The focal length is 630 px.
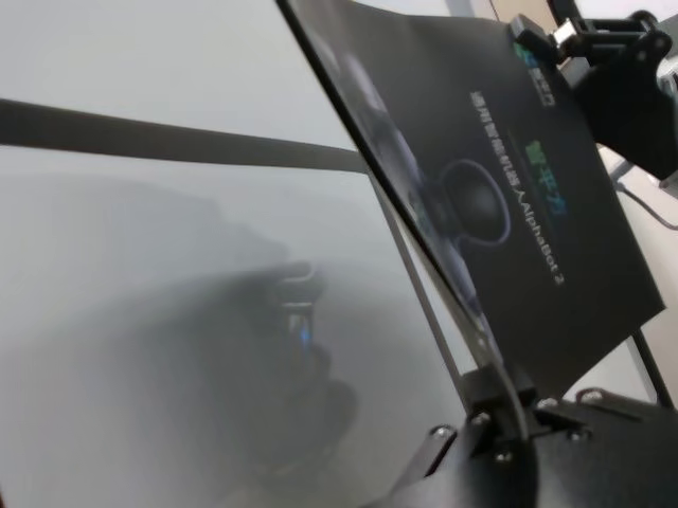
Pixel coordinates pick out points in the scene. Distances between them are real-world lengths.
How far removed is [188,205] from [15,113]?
0.067 metres

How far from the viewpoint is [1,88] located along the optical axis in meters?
0.191

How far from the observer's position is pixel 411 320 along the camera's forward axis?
37.1 cm

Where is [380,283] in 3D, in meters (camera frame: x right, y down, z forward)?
(0.019, 0.010, 0.354)

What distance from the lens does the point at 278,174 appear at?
305 millimetres

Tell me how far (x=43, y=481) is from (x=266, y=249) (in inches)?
5.39

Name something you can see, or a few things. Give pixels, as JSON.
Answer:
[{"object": "poster", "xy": [530, 202]}]

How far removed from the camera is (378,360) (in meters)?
0.320

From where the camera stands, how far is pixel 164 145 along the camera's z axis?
24.4cm

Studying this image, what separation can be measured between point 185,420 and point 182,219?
0.247 feet

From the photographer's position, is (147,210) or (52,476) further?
(147,210)

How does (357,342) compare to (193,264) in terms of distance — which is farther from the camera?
(357,342)

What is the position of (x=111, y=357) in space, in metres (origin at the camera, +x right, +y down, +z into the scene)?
(-0.069, 0.027, 0.189)

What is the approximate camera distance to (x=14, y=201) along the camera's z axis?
181mm

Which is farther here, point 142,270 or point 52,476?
point 142,270

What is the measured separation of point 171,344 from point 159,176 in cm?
6.5

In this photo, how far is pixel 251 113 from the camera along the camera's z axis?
303 mm

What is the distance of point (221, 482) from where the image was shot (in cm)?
20.6
